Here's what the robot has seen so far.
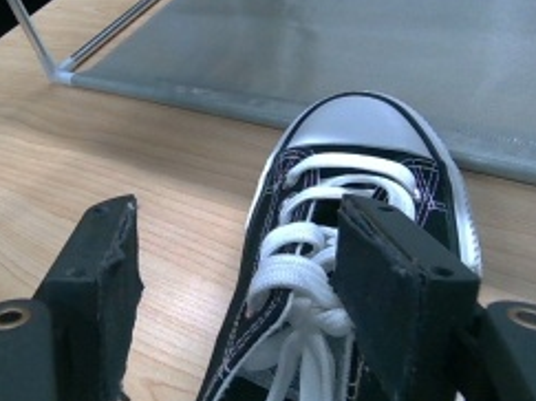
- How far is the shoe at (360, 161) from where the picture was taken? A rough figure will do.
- 19 cm
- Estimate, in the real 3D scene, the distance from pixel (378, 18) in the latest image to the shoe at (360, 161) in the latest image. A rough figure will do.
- 21 cm
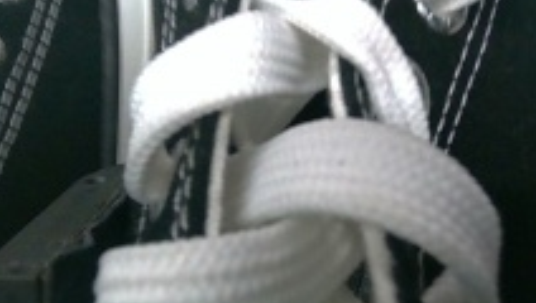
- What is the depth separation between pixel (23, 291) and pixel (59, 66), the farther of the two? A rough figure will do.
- 5 cm
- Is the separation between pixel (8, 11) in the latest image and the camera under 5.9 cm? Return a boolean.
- false
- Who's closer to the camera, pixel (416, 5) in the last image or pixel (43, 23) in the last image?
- pixel (416, 5) in the last image
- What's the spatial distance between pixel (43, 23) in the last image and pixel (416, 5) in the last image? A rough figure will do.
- 8 cm
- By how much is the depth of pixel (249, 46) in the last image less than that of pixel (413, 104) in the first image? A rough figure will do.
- 23 cm
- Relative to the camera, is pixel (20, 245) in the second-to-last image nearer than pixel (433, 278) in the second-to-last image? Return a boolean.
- false
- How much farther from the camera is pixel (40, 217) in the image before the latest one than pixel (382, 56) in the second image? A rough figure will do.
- 23 cm
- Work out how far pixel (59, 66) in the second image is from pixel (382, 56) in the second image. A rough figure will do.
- 8 cm
